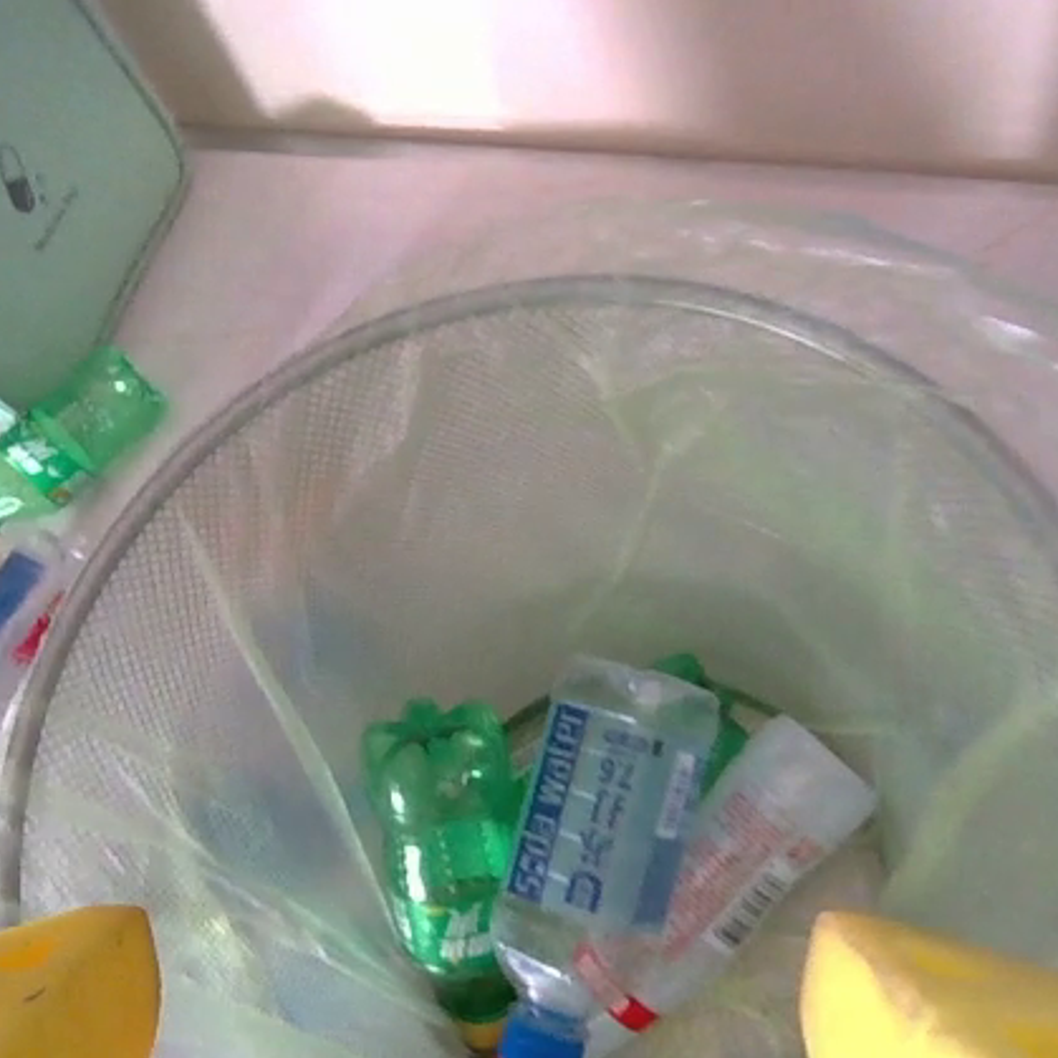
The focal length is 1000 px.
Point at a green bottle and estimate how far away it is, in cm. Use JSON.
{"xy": [453, 832], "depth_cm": 40.0}
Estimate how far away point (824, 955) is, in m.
0.09
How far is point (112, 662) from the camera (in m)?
0.28
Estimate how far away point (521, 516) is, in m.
0.36
